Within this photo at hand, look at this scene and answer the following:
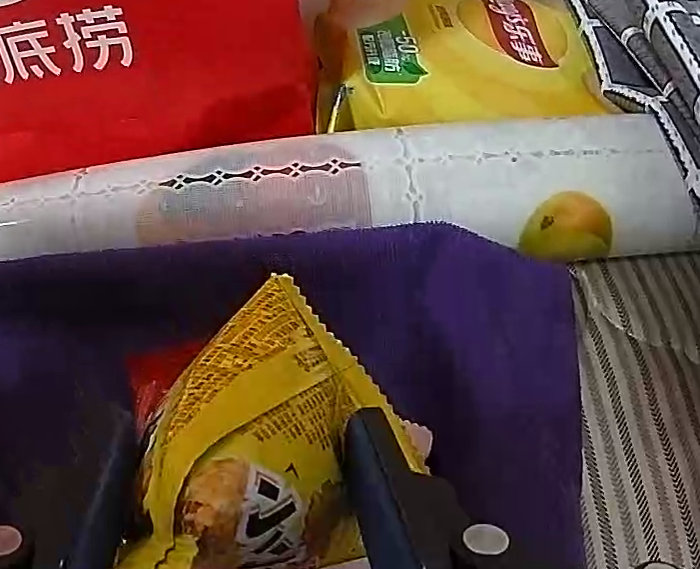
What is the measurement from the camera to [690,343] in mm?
220

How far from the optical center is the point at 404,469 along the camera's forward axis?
9.8 centimetres

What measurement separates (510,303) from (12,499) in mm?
176

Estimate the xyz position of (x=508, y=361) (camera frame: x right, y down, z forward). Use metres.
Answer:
(0.048, 0.023, 0.180)

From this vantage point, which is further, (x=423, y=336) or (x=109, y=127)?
(x=109, y=127)

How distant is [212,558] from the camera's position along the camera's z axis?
10.0 centimetres

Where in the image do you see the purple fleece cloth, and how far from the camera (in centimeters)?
[468,332], 18.9 centimeters

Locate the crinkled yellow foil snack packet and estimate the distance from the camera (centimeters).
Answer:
[249,432], 10.5 centimeters

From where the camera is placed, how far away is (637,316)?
9.01 inches

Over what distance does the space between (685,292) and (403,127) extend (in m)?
0.14

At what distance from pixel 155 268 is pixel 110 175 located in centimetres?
4.2

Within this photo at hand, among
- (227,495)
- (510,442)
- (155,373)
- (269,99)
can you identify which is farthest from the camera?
(269,99)

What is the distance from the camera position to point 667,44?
0.20m

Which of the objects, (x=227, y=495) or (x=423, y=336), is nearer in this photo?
(x=227, y=495)

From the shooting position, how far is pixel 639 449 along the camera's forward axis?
0.19m

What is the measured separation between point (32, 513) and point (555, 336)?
16.4 cm

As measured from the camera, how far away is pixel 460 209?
21.5 cm

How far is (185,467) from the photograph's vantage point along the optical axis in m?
0.10

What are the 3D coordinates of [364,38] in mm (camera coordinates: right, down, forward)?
(10, -112, 268)
